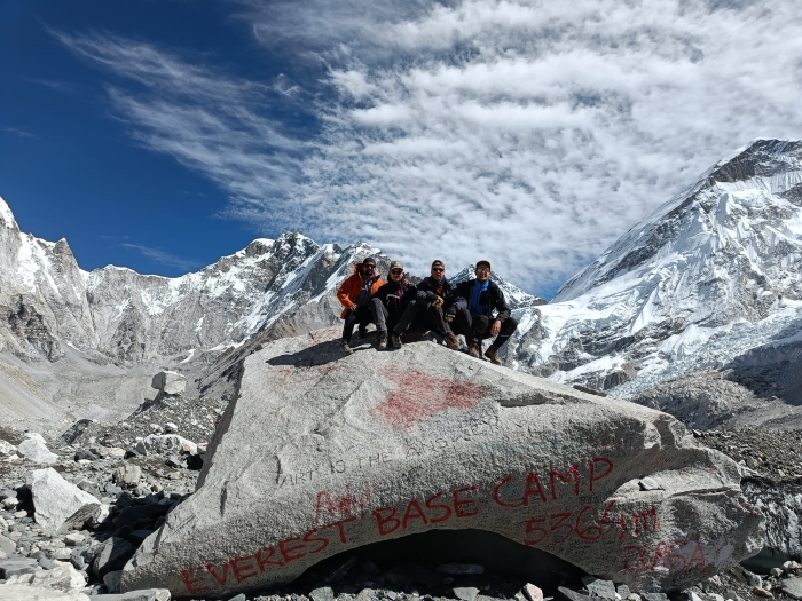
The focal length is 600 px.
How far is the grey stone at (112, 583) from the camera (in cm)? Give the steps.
Endpoints: (112, 571), (112, 593)
Actual size ≈ 25.1 cm
Size in the image = 593 − 571 = 22 px
Distance from the camera = focal length × actual size / size in the image = 600 × 25.1 / 22 = 684.5 cm
